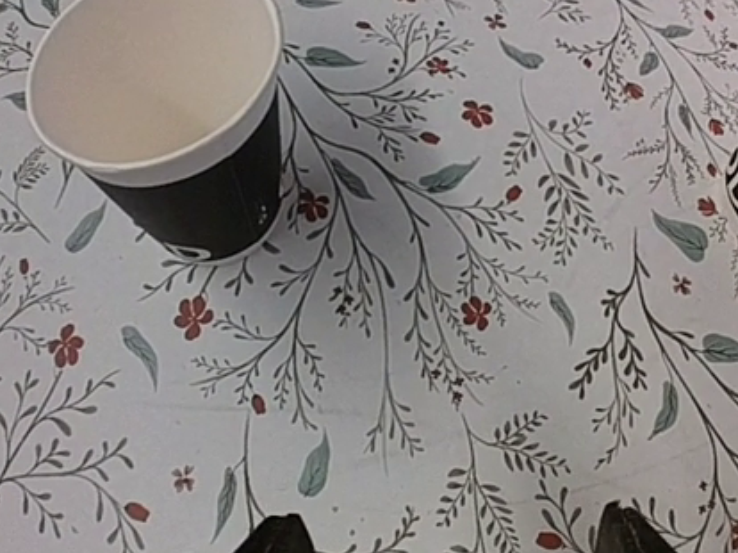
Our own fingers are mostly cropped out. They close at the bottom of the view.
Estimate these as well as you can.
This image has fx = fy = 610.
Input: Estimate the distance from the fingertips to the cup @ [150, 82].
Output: It measures 21.0 cm.
